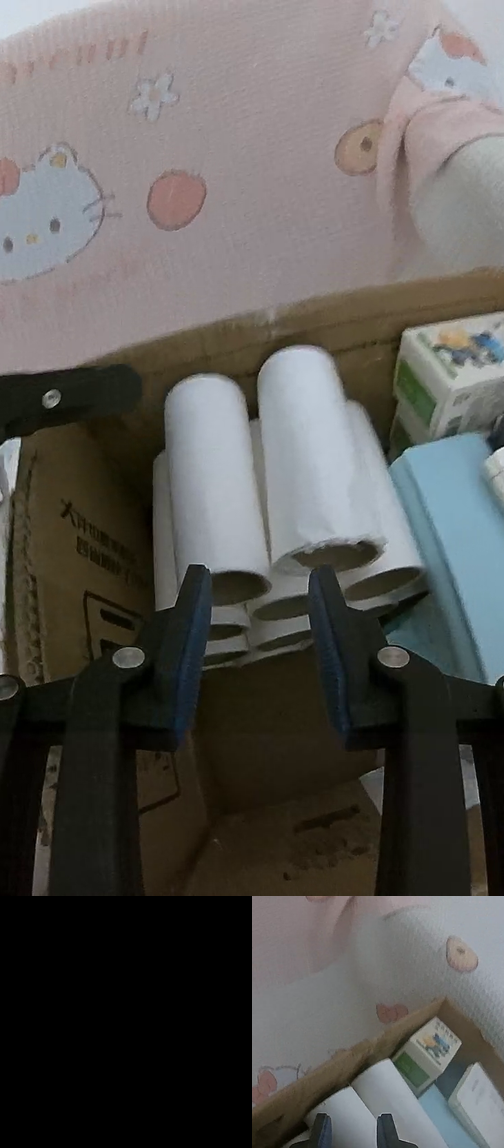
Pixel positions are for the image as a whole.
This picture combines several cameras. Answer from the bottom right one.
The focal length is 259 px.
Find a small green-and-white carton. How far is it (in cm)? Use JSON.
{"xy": [425, 1055], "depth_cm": 26.4}
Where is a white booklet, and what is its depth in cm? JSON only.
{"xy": [484, 1112], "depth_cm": 28.5}
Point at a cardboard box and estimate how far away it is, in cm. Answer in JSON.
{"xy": [297, 1088], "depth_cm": 14.8}
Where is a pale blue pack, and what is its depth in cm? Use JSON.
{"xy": [452, 1130], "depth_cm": 26.6}
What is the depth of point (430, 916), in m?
0.352
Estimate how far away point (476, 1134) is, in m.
0.269
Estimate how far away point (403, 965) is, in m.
0.380
